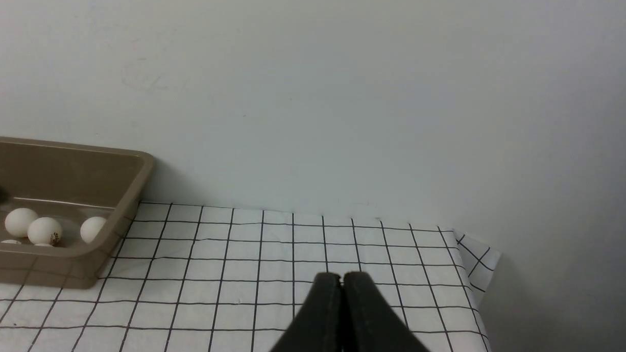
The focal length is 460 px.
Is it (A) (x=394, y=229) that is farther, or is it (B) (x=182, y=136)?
(A) (x=394, y=229)

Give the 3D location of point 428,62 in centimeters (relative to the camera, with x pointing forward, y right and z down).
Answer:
(61.2, 15.2, -15.0)

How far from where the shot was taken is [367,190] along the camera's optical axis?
730 mm

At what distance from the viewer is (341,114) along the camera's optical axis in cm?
65.8

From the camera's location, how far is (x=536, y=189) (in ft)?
2.361

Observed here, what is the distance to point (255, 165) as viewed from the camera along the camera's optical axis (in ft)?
2.329

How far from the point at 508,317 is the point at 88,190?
2.554 ft

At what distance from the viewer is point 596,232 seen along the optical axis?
764 millimetres

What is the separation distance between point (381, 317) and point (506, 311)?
894 mm

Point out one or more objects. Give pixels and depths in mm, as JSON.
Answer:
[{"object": "bin", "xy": [66, 260], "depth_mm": 515}, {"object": "wall", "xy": [347, 97], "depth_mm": 643}]

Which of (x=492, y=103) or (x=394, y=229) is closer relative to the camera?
(x=492, y=103)

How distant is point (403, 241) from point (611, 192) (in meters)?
0.336

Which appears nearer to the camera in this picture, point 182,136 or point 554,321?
point 182,136

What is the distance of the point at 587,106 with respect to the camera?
64.0 centimetres

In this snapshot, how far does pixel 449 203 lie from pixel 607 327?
46.8 cm

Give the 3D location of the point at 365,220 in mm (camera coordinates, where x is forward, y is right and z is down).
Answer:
(761, 87, 73)

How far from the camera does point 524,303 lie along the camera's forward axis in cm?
86.2

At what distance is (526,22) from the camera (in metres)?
0.581
